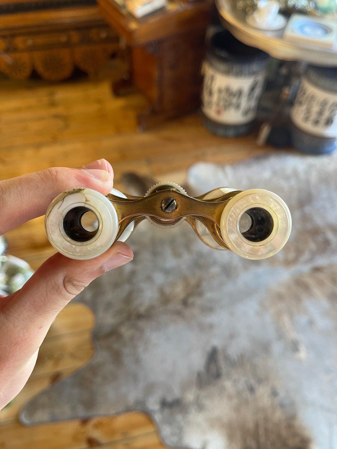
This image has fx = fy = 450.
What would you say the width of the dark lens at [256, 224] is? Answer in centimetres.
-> 1.3 cm
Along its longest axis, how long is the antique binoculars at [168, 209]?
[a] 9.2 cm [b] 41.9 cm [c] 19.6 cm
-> [a]
